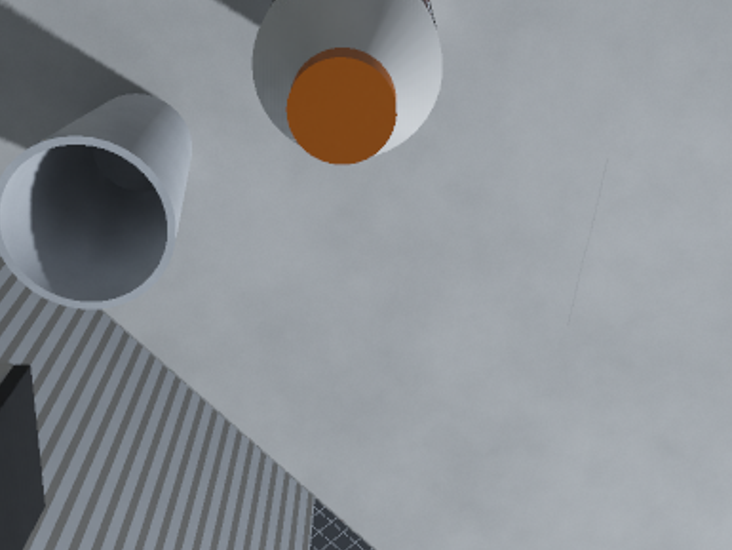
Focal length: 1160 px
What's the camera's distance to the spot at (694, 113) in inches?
I'd say 19.6 in.

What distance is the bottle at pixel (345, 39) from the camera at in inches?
Somewhere near 13.0 in.

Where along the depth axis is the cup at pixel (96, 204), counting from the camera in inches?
The cup at pixel (96, 204) sits about 19.2 in away.

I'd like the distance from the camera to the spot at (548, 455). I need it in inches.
Looks like 22.2 in.

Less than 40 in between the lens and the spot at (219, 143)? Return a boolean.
True

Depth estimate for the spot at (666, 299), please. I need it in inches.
The spot at (666, 299) sits about 20.9 in away.

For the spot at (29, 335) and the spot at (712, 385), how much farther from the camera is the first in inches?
About 22.3 in further away.

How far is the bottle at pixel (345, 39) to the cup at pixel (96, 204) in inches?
About 7.6 in.

